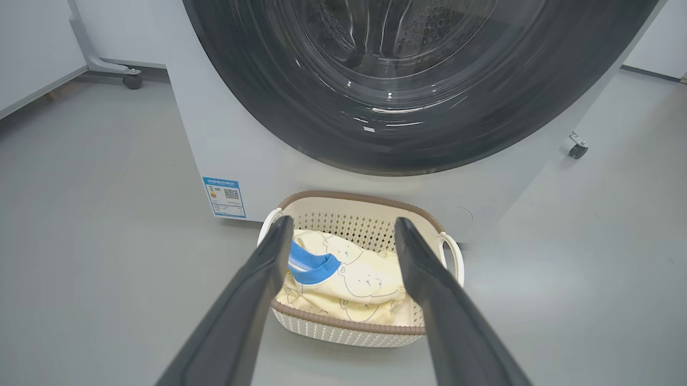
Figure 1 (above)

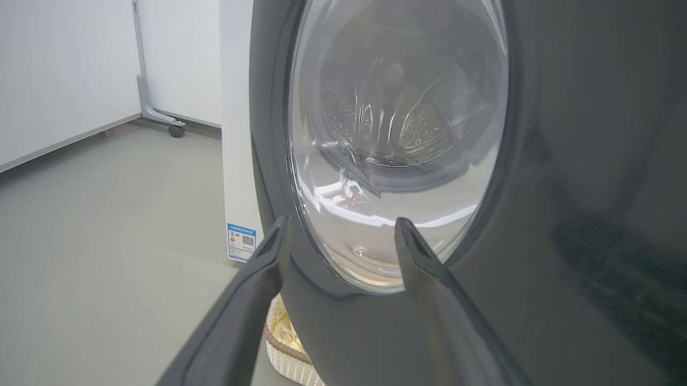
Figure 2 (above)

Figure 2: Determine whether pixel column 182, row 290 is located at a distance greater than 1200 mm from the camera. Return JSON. {"answer": false}
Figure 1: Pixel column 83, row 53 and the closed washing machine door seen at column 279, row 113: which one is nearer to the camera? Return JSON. {"answer": "closed washing machine door seen at column 279, row 113"}
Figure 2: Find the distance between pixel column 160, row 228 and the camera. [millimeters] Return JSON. {"answer_mm": 676}
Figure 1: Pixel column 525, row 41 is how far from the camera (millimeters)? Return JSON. {"answer_mm": 283}
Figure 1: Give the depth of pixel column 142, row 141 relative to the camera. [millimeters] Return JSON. {"answer_mm": 726}
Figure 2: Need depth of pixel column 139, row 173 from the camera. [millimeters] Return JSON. {"answer_mm": 847}
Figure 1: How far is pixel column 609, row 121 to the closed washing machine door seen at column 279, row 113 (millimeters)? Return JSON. {"answer_mm": 1708}
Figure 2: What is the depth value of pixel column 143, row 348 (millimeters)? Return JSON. {"answer_mm": 446}
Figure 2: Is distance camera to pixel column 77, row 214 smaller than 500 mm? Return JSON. {"answer": false}
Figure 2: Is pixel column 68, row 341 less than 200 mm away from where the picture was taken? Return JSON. {"answer": false}
